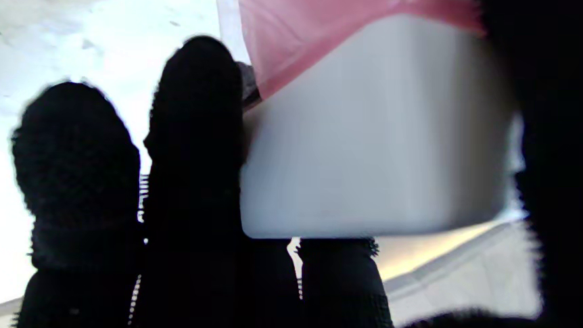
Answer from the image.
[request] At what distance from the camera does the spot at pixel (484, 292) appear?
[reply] 56.6 cm
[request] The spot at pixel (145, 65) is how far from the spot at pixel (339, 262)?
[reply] 31.1 cm
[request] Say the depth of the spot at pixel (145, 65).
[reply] 34.7 cm
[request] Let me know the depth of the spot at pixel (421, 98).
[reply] 6.2 cm
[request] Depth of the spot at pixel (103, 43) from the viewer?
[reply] 33.2 cm
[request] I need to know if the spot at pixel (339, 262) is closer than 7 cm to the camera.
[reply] no
